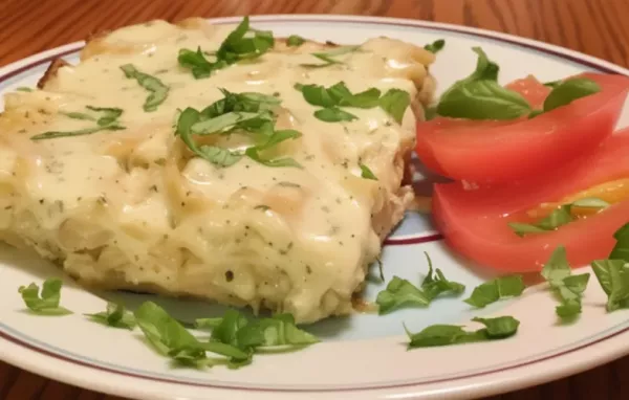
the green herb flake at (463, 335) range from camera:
35.6 centimetres
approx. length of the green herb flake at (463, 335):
3.3 centimetres
